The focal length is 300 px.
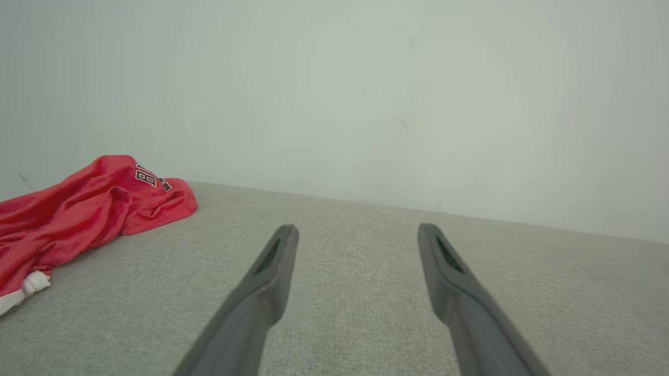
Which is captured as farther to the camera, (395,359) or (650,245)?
(650,245)

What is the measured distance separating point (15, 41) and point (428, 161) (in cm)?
87.3

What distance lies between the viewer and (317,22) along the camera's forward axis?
0.576 metres

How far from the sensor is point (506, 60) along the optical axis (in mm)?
602

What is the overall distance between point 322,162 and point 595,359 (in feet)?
1.833

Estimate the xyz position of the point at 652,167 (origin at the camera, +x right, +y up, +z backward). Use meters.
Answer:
(0.796, 0.051, -0.699)

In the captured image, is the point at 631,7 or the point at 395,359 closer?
the point at 395,359

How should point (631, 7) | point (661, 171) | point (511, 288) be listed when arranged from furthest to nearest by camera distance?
point (661, 171), point (631, 7), point (511, 288)

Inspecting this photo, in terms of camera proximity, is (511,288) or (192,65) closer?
(511,288)

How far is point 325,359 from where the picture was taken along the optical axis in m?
0.203

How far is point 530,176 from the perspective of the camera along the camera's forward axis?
2.331ft

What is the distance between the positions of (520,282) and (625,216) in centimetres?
74.5

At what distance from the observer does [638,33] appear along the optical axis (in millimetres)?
574

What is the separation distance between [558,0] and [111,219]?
80.4 centimetres

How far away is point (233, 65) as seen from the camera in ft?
1.989

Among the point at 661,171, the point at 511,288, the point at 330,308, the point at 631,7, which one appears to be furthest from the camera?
the point at 661,171

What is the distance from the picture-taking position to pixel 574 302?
0.938 ft

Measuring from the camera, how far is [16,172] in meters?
0.701

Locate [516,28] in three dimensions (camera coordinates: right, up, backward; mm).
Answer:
(359, 318, -578)

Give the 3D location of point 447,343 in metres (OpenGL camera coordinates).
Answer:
(0.084, -0.117, -0.224)

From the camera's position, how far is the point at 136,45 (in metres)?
0.588

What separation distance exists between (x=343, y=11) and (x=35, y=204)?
538mm

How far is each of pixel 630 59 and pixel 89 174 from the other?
962 millimetres
